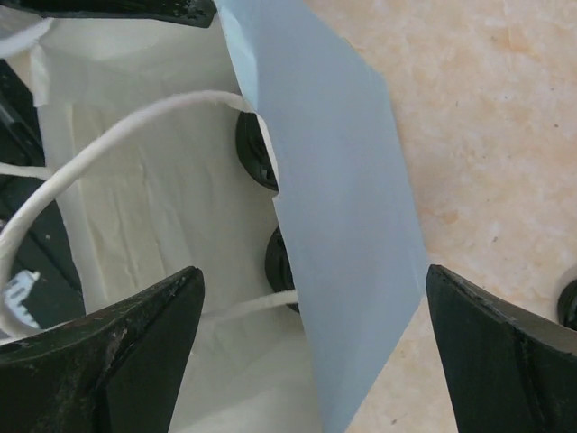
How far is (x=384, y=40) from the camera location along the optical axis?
16.58 inches

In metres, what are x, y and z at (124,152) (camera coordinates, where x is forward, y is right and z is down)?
(0.238, -0.095, -0.037)

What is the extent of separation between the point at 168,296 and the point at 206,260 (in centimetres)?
17.1

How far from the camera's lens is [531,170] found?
1.358 ft

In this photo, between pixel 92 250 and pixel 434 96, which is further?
pixel 434 96

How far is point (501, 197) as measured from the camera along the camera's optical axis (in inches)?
16.40

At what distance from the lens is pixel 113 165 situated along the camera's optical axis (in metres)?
0.23

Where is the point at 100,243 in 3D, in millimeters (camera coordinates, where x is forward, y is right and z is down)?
(218, -100, 14)

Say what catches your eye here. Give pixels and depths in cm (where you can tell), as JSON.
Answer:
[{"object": "bag", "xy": [339, 180]}, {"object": "desk", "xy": [501, 90], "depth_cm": 41.4}]

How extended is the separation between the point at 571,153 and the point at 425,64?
0.639ft

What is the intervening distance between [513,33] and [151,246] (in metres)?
0.43

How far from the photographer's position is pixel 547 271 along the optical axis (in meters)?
0.41

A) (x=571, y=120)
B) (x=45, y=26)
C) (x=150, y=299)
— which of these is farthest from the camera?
(x=571, y=120)

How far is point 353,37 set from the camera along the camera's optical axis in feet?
1.39

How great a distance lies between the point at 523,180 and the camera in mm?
415

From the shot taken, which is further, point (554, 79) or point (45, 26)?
point (554, 79)

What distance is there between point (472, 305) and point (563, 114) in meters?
0.43

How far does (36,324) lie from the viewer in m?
0.44
